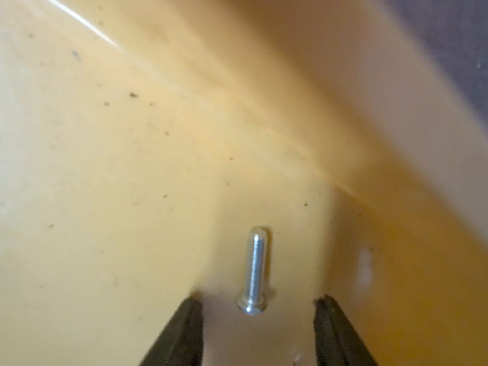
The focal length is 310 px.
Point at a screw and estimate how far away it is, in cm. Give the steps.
Location: (251, 298)
Edges: (250, 314), (254, 227)
Apparent size = √((254 - 250)² + (314 - 227)²) = 87 px
True size ≈ 2.8 cm
Distance from the camera = focal length × true size / apparent size = 310 × 2.8 / 87 = 10.0 cm
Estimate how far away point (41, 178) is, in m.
0.077
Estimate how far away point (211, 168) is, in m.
0.086
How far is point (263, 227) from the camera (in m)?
0.094
